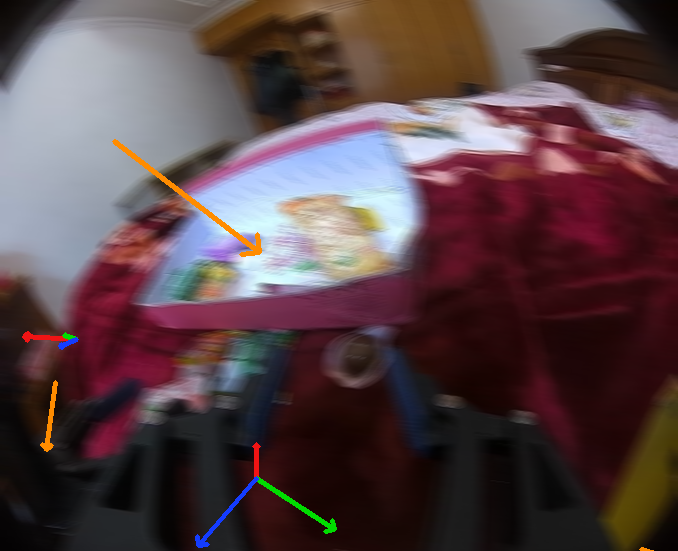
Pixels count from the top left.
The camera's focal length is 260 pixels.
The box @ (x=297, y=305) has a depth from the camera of 16.3 cm.
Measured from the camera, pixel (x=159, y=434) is 5.4 cm away.
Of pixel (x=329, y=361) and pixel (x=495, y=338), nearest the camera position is pixel (x=495, y=338).
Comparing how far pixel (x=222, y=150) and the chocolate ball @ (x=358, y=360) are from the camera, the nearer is the chocolate ball @ (x=358, y=360).
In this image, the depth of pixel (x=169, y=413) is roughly 11.4 cm.
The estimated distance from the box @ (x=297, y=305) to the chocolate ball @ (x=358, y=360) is 5.1 cm.
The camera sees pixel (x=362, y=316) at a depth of 16.7 cm.
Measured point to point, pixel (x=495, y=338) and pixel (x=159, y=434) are 14.9 cm apart.
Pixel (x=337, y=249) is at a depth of 16.6 cm.
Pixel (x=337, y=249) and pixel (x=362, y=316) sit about 4.6 cm from each other.
